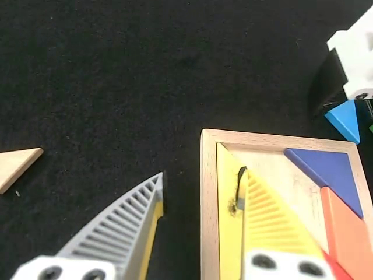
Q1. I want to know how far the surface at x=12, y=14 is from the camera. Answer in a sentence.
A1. The surface at x=12, y=14 appears at a camera distance of 22 centimeters.

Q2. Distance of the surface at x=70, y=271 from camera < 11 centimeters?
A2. yep

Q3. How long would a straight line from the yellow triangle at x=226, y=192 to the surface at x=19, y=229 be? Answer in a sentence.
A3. The 3D distance between the yellow triangle at x=226, y=192 and the surface at x=19, y=229 comes to 13 centimeters.

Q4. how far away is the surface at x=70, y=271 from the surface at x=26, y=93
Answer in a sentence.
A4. The segment joining the surface at x=26, y=93 and the surface at x=70, y=271 has a length of 16 centimeters.

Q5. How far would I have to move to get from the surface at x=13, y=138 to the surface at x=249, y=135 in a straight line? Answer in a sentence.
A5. The distance from the surface at x=13, y=138 to the surface at x=249, y=135 is 17 centimeters.

